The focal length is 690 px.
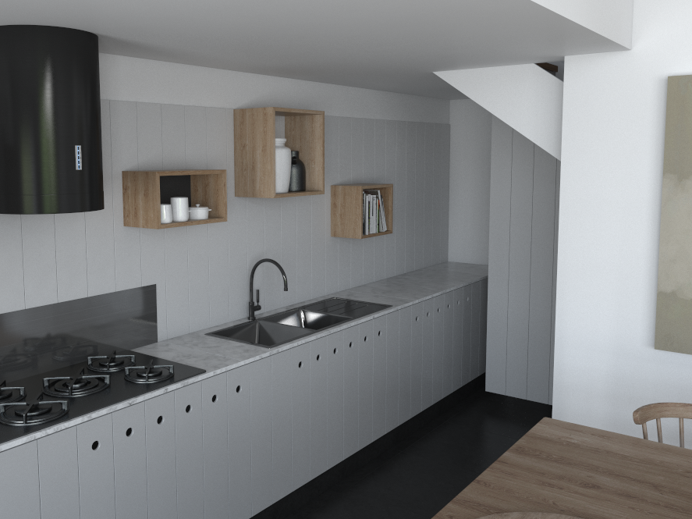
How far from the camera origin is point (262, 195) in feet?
12.2

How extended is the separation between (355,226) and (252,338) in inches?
42.8

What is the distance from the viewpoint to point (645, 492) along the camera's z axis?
6.50 feet

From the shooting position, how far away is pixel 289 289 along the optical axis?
4.31 meters

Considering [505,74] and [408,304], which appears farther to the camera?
[408,304]

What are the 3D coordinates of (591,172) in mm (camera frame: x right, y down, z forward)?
(1169, -419, 3337)

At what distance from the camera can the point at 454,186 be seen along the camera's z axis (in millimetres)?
6007

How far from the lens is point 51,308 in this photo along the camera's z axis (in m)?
2.94

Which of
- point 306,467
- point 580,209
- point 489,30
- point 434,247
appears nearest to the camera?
point 489,30

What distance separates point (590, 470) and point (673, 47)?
1.96 metres

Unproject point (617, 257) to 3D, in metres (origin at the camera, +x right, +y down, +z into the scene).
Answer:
(1.28, -0.01, 3.32)

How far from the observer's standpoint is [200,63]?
3.43 metres

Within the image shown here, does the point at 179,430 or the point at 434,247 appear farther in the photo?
the point at 434,247

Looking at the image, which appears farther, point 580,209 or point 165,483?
point 580,209

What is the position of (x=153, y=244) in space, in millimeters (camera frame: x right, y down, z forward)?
(-956, -73, 3376)

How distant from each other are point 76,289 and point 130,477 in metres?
0.88

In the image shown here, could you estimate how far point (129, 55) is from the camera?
10.2 ft

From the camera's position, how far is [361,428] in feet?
13.3

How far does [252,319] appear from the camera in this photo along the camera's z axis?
3937mm

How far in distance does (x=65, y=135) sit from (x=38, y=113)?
12 centimetres

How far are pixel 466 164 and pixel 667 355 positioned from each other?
2973mm

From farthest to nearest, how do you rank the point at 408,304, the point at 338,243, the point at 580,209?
the point at 338,243, the point at 408,304, the point at 580,209

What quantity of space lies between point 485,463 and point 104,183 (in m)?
2.71
